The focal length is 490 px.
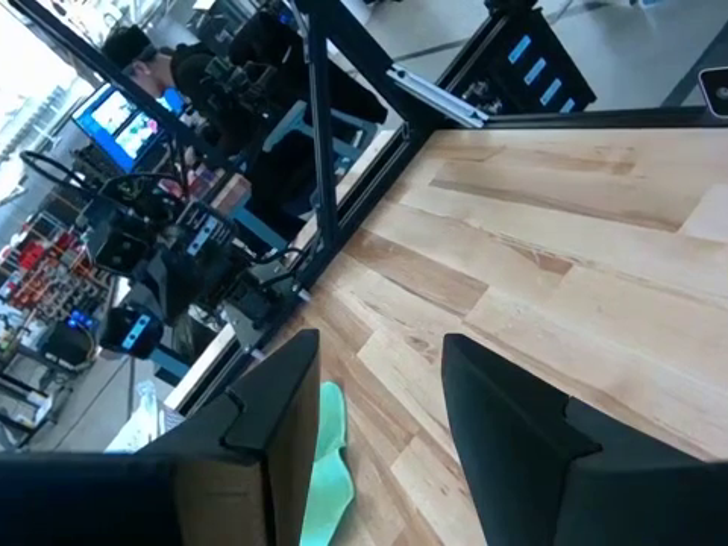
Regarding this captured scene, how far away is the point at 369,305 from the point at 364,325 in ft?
0.089

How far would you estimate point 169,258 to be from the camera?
484 mm

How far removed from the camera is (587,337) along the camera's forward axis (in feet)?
1.144

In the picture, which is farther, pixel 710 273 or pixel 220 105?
pixel 220 105

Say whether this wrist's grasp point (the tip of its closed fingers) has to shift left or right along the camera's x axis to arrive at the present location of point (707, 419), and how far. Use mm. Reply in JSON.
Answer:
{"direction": "right", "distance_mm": 178}

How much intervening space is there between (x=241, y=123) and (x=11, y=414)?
4.816 m

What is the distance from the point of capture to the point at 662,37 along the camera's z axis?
1.913m

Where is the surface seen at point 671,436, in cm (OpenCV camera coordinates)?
(16.8, 9.0, 27.5)

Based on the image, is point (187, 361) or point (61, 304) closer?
point (187, 361)

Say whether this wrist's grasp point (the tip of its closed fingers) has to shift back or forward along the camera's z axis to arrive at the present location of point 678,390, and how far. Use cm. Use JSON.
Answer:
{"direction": "forward", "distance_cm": 17.6}

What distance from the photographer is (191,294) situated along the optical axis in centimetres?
48.8

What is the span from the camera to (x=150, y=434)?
0.580 metres

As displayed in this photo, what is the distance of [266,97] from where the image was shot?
1.647 meters

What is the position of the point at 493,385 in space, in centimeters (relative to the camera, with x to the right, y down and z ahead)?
(2.1, 1.8, 8.0)

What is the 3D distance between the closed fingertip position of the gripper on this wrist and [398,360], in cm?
37.4

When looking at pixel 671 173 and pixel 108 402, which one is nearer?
pixel 671 173

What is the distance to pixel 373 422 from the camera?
1.474 ft

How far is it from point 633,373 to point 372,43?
527 millimetres

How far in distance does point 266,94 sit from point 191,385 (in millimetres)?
1166

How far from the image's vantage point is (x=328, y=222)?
2.287 ft

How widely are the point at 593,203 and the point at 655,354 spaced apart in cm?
15.6

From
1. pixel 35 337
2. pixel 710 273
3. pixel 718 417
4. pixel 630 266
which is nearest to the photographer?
pixel 718 417

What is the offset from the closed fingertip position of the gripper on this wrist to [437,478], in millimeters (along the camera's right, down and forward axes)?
(49, 132, 254)

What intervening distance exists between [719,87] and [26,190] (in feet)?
18.524

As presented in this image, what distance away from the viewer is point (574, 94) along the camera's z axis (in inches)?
30.88

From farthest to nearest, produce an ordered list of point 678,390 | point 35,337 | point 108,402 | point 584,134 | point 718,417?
point 35,337 → point 108,402 → point 584,134 → point 678,390 → point 718,417

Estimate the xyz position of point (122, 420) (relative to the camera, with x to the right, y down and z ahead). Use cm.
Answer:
(-183.1, 111.8, 359.7)
